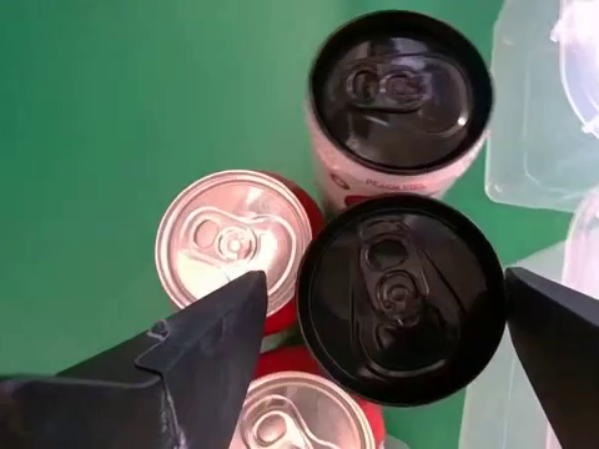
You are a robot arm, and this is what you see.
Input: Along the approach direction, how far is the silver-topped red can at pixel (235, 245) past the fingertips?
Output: Around 2.6 cm
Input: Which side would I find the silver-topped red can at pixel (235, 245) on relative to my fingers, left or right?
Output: Left
